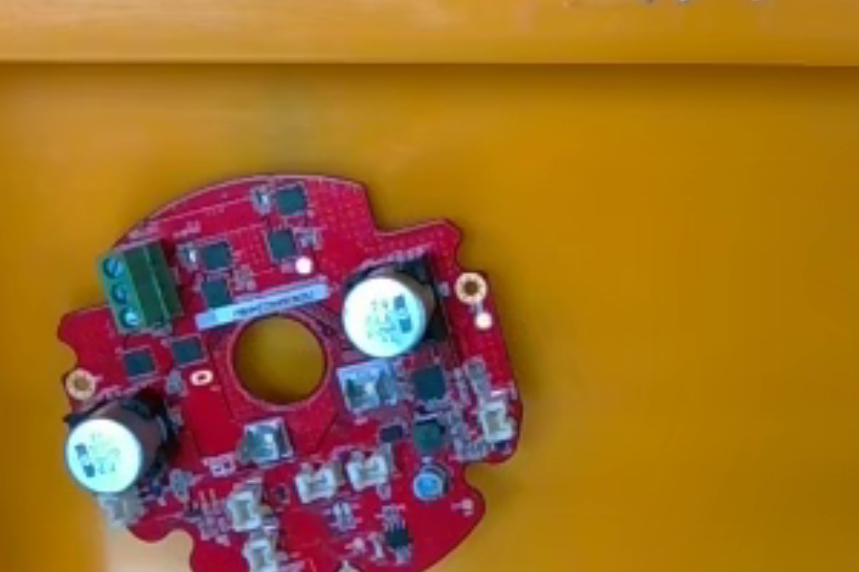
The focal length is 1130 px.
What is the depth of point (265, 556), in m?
0.240
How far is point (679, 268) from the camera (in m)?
0.233
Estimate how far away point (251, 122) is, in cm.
22.0
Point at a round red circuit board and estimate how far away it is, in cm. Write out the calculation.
Location: (285, 386)
Edge pixels: (73, 408), (511, 371)
Span in the image = sqrt((511 - 73)^2 + (408 - 371)^2) = 440 px
True span: about 9.2 cm
Depth = focal length * true span / span in the image = 1130 * 9.2 / 440 = 23.6 cm
